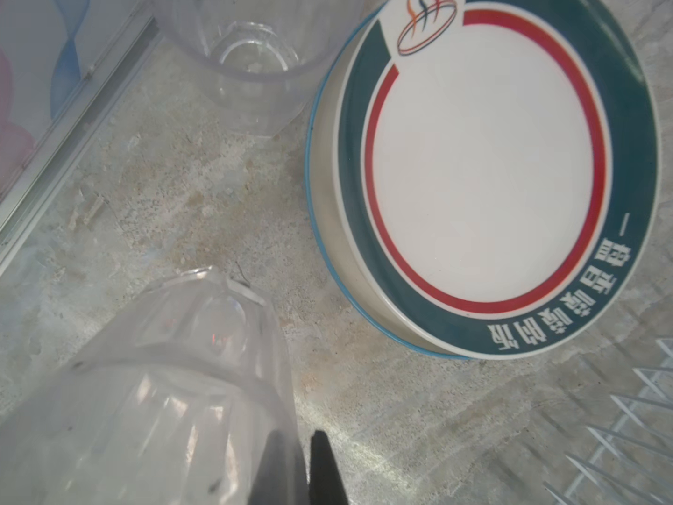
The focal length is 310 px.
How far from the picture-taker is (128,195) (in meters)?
0.18

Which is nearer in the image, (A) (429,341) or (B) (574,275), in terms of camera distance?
(A) (429,341)

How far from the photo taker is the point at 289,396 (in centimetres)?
20.5

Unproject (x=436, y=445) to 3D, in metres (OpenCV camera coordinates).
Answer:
(0.072, 0.133, 0.235)

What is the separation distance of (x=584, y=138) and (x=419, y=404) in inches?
7.56

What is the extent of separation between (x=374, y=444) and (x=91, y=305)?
20.9 centimetres

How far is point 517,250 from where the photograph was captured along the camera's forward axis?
0.691 feet

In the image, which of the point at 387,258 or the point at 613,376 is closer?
the point at 387,258

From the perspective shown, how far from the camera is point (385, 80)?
0.18 m

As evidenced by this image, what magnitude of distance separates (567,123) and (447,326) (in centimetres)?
14.3

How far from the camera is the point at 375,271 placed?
165mm

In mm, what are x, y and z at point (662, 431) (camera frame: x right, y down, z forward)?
(263, 138, 289)

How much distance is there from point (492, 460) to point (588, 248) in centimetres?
15.6

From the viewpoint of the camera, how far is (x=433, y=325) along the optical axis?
176 mm

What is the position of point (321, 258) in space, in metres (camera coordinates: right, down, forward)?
(-0.012, 0.005, 0.211)

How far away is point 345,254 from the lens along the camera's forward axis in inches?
6.41

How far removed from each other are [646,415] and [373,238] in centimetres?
28.6

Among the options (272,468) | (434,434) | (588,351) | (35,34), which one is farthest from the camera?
(588,351)

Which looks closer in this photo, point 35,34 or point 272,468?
point 272,468

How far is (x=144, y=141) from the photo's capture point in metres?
0.18

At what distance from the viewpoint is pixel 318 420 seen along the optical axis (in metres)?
0.21

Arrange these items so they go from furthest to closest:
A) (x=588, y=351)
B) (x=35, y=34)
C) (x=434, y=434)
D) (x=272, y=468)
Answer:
1. (x=588, y=351)
2. (x=434, y=434)
3. (x=35, y=34)
4. (x=272, y=468)

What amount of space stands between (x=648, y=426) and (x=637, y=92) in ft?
0.79
